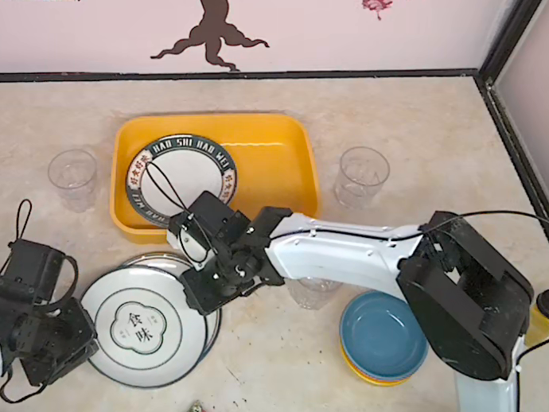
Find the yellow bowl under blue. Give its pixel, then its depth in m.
(379, 382), 0.797 m
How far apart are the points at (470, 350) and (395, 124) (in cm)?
70.7
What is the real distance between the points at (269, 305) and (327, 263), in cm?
34.9
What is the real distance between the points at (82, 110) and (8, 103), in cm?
15.8
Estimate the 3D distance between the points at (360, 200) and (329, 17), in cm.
39.2
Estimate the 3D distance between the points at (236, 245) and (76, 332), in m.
0.241
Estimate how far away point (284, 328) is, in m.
0.892
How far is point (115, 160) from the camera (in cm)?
102.0
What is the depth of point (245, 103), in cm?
119.5
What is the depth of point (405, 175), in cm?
107.8
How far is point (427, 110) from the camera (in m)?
1.184
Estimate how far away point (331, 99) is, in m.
1.196
